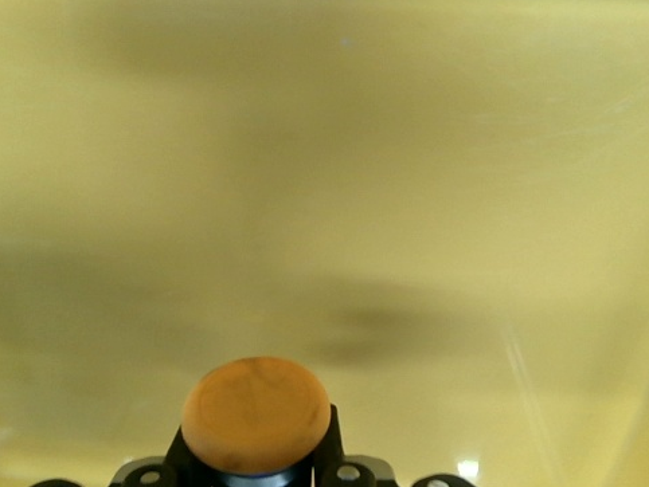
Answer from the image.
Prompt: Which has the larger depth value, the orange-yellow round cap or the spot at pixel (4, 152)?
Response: spot at pixel (4, 152)

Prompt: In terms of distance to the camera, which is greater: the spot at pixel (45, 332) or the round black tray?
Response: no round black tray visible

